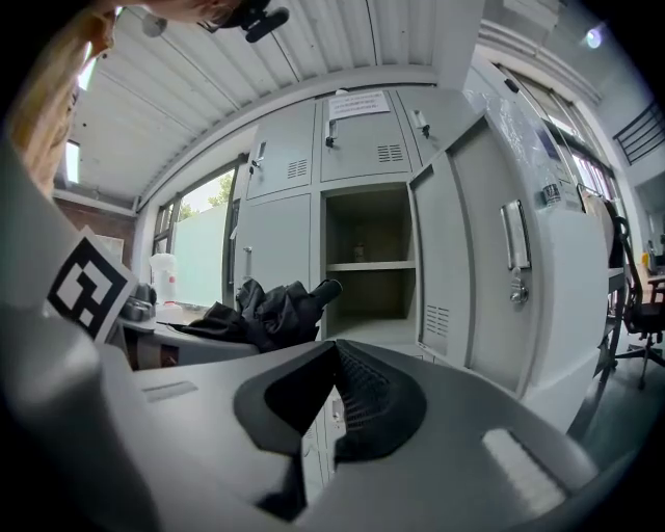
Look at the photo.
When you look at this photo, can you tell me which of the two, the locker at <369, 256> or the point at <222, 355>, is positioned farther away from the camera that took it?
locker at <369, 256>
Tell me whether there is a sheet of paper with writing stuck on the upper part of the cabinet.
Yes, there is.
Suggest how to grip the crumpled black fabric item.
Pinch a thick fold and lift gently.
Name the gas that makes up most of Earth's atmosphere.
Nitrogen
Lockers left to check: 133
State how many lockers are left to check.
There are 133 lockers left to check.
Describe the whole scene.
A gripper with black fingers points toward a bank of grey metal lockers, one of which stands open and shows a shelf inside. A crumpled black fabric item lies to the left, near a window. On the right, a black office chair stands farther back in the room.
